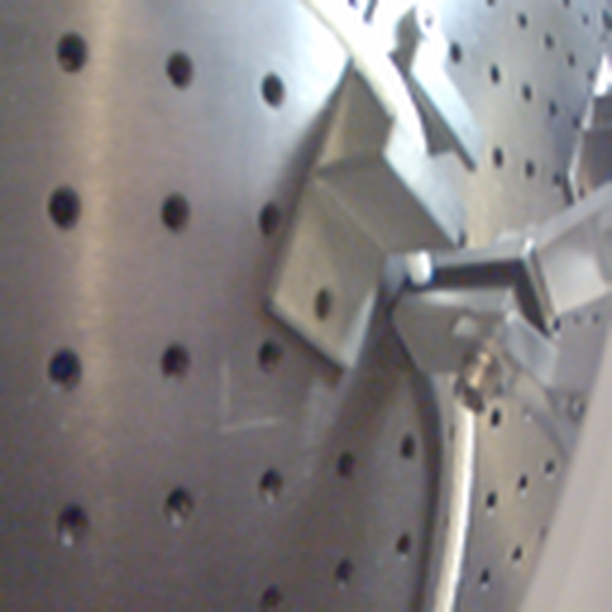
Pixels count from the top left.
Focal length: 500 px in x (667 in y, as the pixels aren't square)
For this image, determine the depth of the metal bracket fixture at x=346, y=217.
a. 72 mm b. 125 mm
b
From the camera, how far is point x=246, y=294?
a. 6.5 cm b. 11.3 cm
b
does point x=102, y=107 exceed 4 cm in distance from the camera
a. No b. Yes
b
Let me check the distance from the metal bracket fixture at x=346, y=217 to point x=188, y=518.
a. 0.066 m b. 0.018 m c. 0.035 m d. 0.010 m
a
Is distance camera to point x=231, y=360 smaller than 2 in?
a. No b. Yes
a
